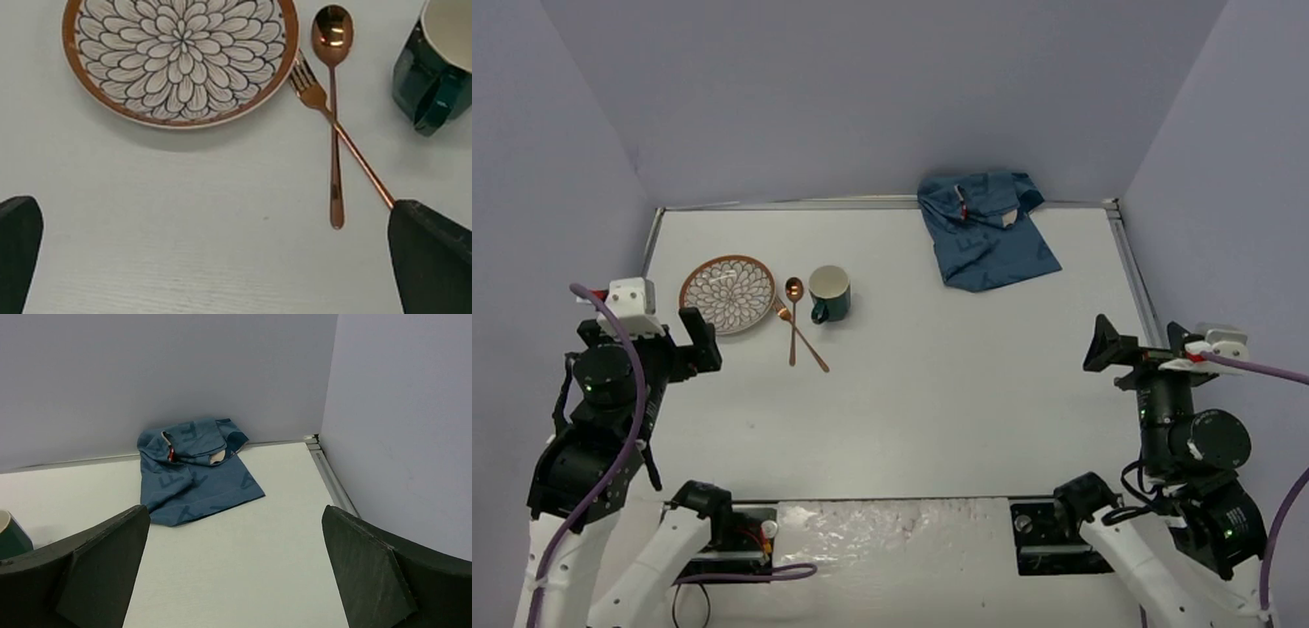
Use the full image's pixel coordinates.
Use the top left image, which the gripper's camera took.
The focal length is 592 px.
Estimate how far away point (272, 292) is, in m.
0.45
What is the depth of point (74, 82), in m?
0.52
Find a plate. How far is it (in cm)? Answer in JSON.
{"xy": [181, 29], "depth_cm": 54.7}
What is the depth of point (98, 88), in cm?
49.2
